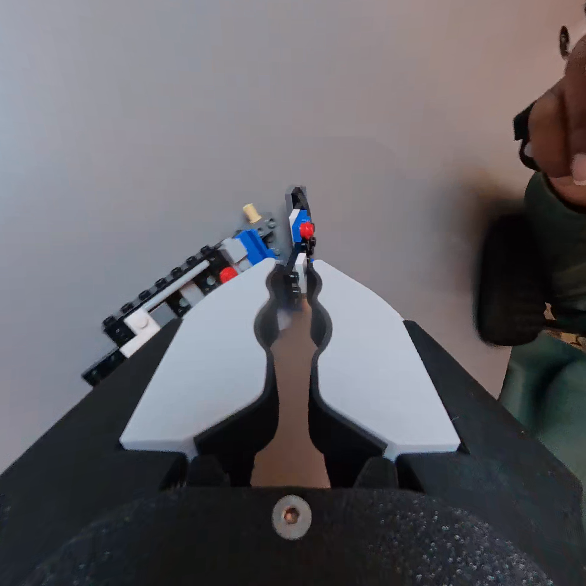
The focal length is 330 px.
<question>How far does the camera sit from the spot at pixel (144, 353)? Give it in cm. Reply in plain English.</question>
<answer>In camera coordinates, the spot at pixel (144, 353) has a depth of 8.2 cm.</answer>
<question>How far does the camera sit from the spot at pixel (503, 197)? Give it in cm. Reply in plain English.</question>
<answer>In camera coordinates, the spot at pixel (503, 197) has a depth of 32.5 cm.</answer>
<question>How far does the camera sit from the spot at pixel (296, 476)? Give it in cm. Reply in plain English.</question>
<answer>In camera coordinates, the spot at pixel (296, 476) has a depth of 20.5 cm.</answer>
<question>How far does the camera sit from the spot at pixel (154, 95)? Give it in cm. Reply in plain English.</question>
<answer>In camera coordinates, the spot at pixel (154, 95) has a depth of 13.8 cm.</answer>
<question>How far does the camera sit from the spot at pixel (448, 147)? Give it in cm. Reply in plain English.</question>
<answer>In camera coordinates, the spot at pixel (448, 147) has a depth of 26.3 cm.</answer>
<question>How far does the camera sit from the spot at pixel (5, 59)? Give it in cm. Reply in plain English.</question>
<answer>In camera coordinates, the spot at pixel (5, 59) has a depth of 11.1 cm.</answer>
